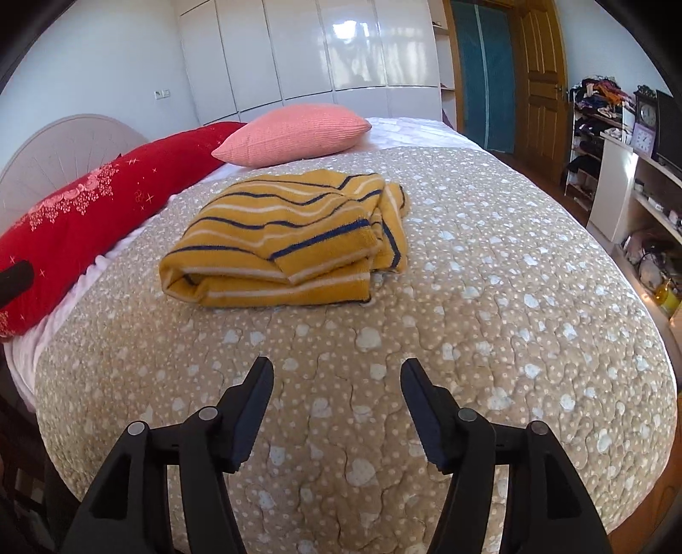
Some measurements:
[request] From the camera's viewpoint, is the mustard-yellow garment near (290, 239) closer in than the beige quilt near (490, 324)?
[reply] no
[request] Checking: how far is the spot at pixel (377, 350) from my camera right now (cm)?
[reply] ~17.6 cm
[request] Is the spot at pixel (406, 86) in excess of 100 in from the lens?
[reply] no
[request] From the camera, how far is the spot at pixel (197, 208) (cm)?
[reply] ~49.6 cm
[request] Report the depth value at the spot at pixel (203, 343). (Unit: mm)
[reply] ~201 mm
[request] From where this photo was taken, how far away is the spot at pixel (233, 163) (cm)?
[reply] ~60.7 cm
